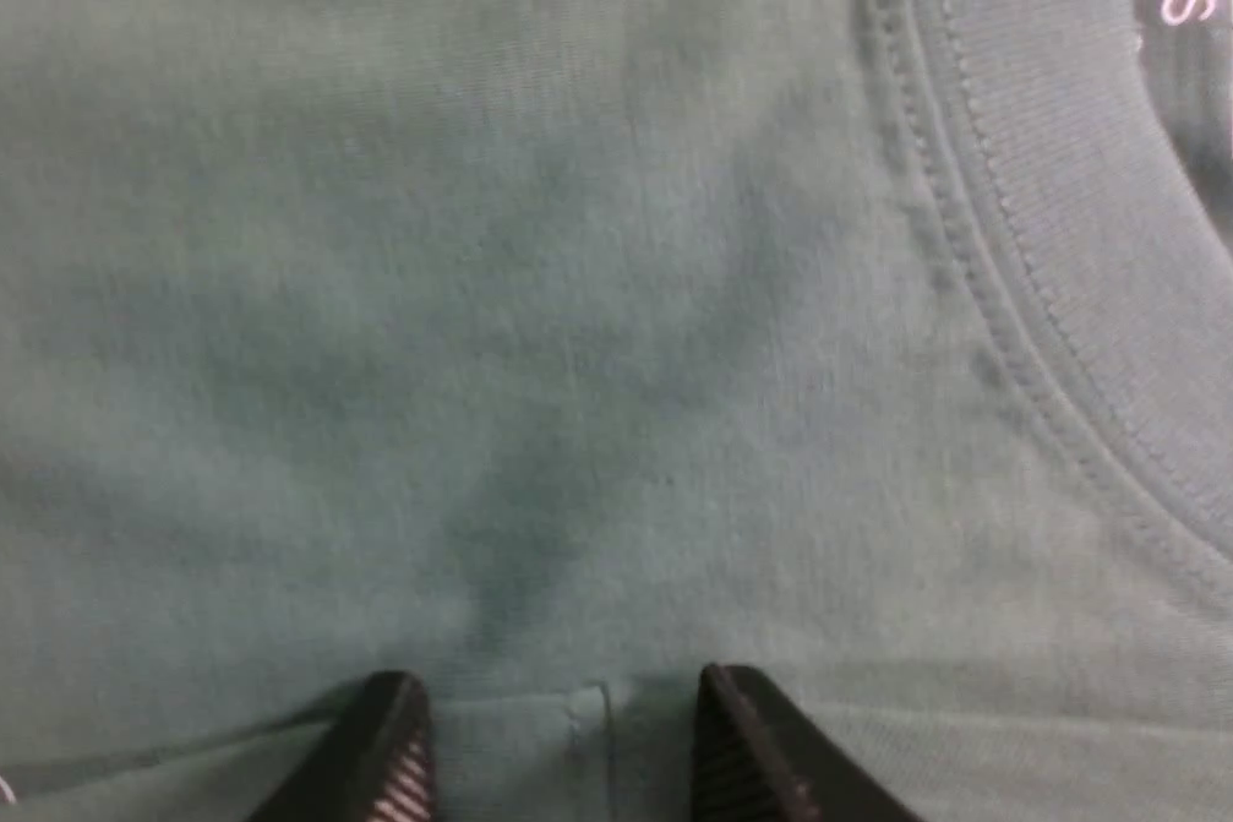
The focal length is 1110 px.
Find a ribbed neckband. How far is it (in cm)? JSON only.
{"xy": [1135, 332], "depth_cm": 12.0}
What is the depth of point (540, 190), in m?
0.113
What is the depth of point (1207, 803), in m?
0.131
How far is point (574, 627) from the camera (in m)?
0.122
